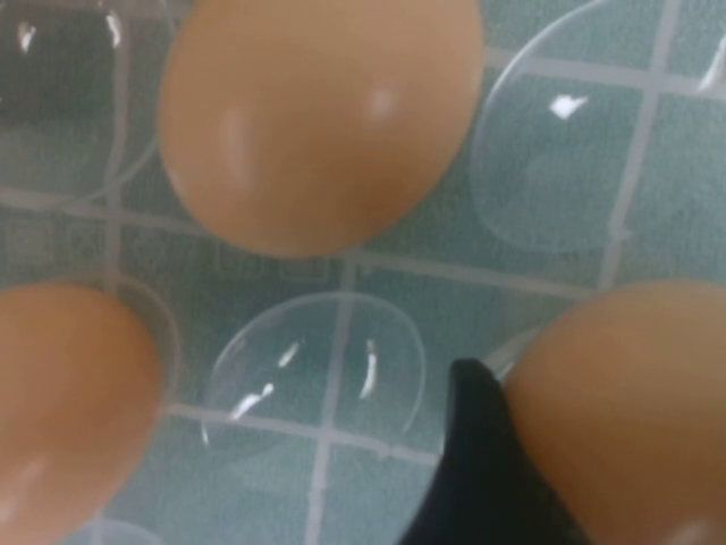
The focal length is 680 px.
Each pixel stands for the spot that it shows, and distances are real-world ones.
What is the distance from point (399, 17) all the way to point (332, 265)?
0.176 ft

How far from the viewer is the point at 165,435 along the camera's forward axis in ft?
0.482

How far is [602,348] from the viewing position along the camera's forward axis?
0.097 m

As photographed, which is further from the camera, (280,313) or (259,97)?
(280,313)

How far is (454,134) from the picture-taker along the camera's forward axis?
10.1cm

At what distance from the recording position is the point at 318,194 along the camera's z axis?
97 mm

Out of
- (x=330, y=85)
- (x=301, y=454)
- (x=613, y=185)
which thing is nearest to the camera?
(x=330, y=85)

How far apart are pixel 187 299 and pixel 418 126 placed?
6.5 centimetres

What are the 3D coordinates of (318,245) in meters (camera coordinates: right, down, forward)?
(-0.005, -0.005, 0.103)

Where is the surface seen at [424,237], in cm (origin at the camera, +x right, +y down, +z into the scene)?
(1.3, -0.8, 12.9)

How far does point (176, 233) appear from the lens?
135mm

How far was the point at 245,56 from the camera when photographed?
0.300 ft

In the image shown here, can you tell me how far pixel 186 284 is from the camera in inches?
5.41

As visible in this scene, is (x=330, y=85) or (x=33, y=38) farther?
(x=33, y=38)

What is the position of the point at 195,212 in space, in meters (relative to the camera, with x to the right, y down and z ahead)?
(-0.024, -0.010, 0.105)

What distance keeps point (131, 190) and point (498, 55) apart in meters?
0.073

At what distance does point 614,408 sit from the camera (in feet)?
0.300

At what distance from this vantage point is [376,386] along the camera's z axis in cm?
13.9

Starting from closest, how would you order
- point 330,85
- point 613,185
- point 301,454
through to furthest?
1. point 330,85
2. point 613,185
3. point 301,454

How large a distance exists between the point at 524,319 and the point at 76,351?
0.081 m

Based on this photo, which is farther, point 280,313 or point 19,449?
point 280,313

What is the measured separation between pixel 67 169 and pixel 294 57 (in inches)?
2.54

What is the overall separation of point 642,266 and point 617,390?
0.136ft
